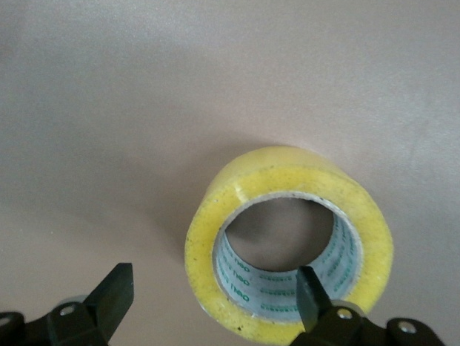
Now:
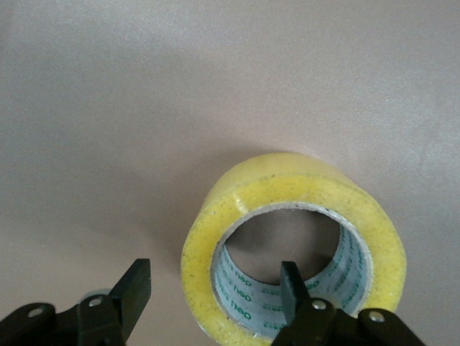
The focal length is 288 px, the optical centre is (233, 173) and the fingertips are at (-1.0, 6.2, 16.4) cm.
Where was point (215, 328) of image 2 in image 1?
[215, 308]
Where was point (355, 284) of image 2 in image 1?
[346, 269]
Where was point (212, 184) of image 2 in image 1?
[214, 175]
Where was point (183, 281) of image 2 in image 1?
[186, 264]
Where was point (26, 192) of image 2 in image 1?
[35, 181]
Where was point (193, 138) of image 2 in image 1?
[197, 131]
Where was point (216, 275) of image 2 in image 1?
[217, 260]
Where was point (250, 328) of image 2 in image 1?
[248, 309]
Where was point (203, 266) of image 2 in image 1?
[205, 251]
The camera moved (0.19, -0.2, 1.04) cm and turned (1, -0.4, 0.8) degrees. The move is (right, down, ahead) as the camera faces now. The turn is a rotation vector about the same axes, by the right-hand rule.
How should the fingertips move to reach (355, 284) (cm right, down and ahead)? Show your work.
Match in image 1: (346, 269)
Lens distortion: small, but the shift is too small to rely on once the turn is undone
Estimated depth ≈ 15.1 cm
Right of the camera = (x - centre x) × depth / focal length = (355 - 233) × 15.1 / 288 = 6.4 cm
Down from the camera = (y - centre y) × depth / focal length = (284 - 173) × 15.1 / 288 = 5.8 cm
From the fingertips = (right, down, depth) - fingertips = (6.4, 5.8, 15.1) - (-1.0, 6.2, 16.4) = (7.4, -0.4, -1.3) cm
Between the fingers? no
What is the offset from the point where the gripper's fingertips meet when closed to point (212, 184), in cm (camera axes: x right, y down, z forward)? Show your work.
Match in image 1: (214, 175)
Lens distortion: small
Without the rotation = (214, 175) rotated by (-1, 0.4, -0.8) degrees = (216, 180)
Shift in x = 216 - 212 = 4 px, too small to triangulate
Estimated depth ≈ 18.2 cm
Right of the camera = (x - centre x) × depth / focal length = (212 - 233) × 18.2 / 288 = -1.3 cm
Down from the camera = (y - centre y) × depth / focal length = (184 - 173) × 18.2 / 288 = 0.7 cm
From the fingertips = (right, down, depth) - fingertips = (-1.3, 0.7, 18.2) - (-1.0, 6.2, 16.4) = (-0.3, -5.5, 1.8) cm
Between the fingers? no
